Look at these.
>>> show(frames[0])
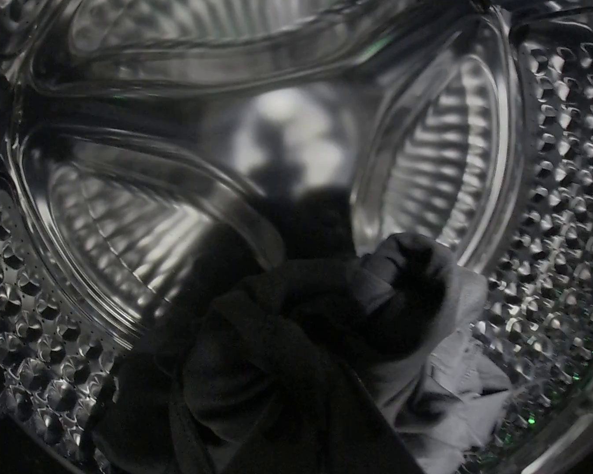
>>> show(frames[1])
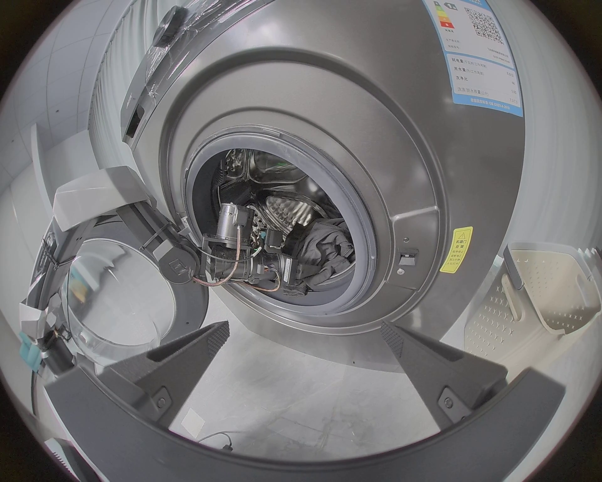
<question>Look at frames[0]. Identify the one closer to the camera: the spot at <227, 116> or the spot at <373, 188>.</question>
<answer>The spot at <227, 116>.</answer>
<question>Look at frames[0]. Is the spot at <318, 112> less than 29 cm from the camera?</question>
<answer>Yes.</answer>
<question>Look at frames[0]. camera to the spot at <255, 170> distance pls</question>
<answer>~14.2 cm.</answer>
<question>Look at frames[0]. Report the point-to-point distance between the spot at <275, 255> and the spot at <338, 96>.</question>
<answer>~11.3 cm.</answer>
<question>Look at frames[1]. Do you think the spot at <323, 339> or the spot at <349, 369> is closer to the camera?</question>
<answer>The spot at <323, 339>.</answer>
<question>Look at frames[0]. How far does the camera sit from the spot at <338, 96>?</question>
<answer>~12.4 cm.</answer>
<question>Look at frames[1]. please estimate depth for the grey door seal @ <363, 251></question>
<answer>~16.3 cm.</answer>
